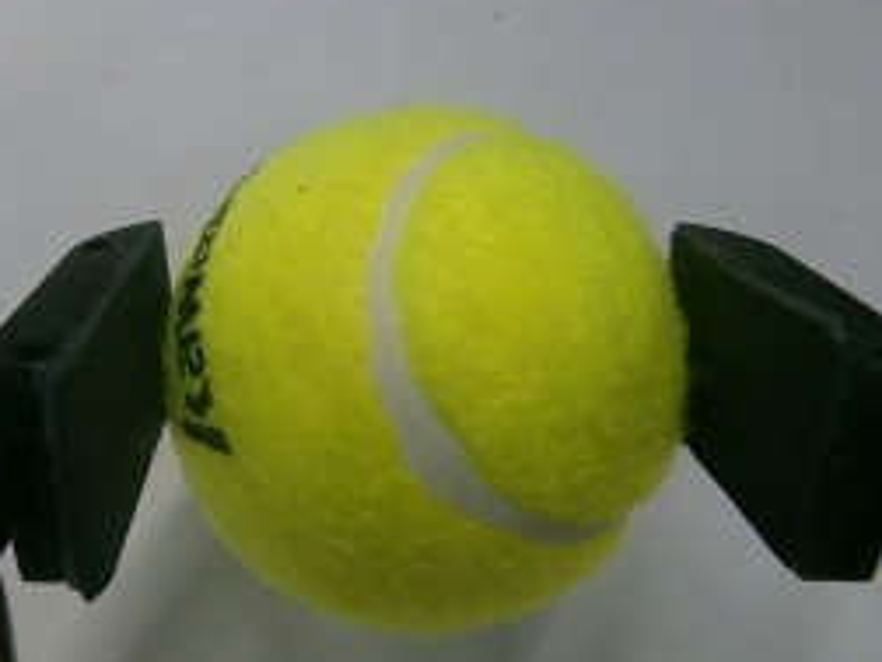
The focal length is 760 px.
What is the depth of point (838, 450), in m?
0.078
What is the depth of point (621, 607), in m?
0.145
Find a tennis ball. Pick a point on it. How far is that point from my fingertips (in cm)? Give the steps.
Where the fingertips would meet: pixel (400, 310), depth ≈ 10.8 cm
Tennis ball: pixel (425, 338), depth ≈ 8.1 cm
Ahead = object depth - fingertip depth = 8.1 - 10.8 = -2.7 cm
Right of the fingertips ≈ 0.2 cm
Down from the fingertips ≈ 0.4 cm
Straight-line distance = sqrt(ahead^2 + right^2 + down^2) = sqrt((-2.7)^2 + 0.2^2 + 0.4^2) = 2.7 cm
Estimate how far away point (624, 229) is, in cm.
9.7
